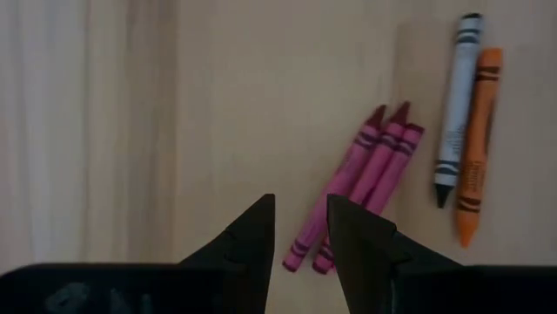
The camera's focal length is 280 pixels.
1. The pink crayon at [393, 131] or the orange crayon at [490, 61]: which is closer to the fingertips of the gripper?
pink crayon
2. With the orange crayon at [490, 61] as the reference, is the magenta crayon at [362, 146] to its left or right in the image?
left
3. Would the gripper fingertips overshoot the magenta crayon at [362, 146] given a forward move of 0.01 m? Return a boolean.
false
